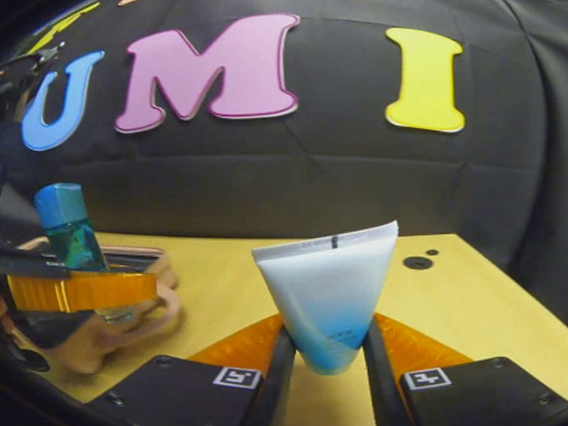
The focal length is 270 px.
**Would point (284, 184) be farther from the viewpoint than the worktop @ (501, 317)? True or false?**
True

